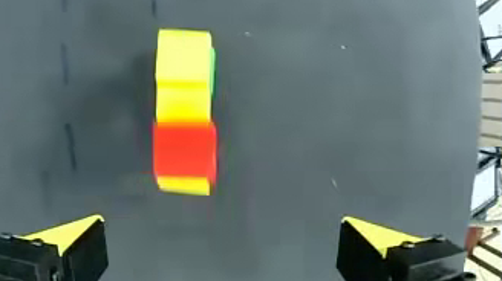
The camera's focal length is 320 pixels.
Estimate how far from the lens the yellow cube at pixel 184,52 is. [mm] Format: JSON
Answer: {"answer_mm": 182}
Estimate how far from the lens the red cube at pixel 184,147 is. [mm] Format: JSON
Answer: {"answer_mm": 157}
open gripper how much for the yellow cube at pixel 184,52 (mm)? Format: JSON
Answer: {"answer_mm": 32}
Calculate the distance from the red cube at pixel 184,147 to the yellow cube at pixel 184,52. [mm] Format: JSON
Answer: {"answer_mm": 57}
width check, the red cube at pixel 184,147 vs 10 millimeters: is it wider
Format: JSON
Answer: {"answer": true}
